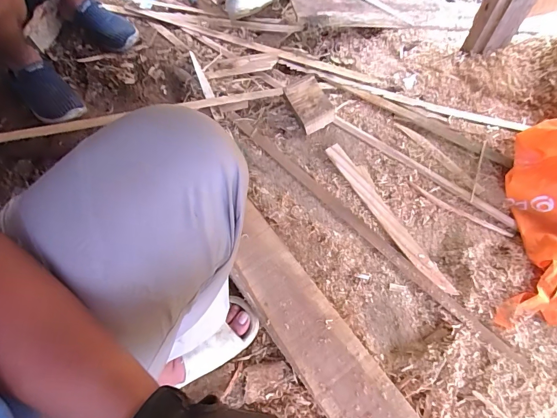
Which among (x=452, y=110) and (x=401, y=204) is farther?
(x=452, y=110)

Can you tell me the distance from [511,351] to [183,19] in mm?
1168

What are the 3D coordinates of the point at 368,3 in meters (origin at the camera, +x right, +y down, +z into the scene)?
(0.264, -0.584, 1.089)

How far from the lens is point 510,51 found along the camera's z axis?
0.927m

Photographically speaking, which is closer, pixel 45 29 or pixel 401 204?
pixel 401 204

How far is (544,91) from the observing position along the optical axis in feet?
2.716

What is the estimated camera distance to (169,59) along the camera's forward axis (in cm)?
105.2

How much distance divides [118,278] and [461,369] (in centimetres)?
60.9

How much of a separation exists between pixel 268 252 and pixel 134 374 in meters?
0.439

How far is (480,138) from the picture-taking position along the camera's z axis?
2.755 feet

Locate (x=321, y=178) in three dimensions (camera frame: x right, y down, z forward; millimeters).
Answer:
(101, -65, 837)

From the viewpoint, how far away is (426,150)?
85.2 centimetres

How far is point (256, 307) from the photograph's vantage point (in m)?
0.644

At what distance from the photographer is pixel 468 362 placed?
62.7 cm

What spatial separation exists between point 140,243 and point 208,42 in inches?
35.44

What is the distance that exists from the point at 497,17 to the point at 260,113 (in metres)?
0.604

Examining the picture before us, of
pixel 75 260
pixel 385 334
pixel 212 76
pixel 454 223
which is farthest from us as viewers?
pixel 212 76

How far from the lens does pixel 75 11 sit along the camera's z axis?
3.491 feet

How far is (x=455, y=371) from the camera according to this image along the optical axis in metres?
0.609

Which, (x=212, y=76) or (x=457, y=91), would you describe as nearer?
(x=457, y=91)

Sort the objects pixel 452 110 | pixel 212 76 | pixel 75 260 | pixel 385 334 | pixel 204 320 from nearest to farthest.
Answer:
pixel 75 260, pixel 204 320, pixel 385 334, pixel 452 110, pixel 212 76

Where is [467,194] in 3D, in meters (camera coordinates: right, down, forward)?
(0.428, -0.028, 0.798)

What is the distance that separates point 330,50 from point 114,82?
0.595 metres
